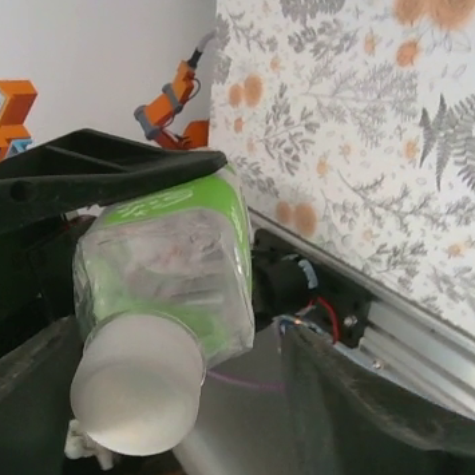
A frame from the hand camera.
Input: What left-right shift would put the TCP in line with the white bottle cap at [138, 390] (centimeters)?
Output: 0.9 cm to the left
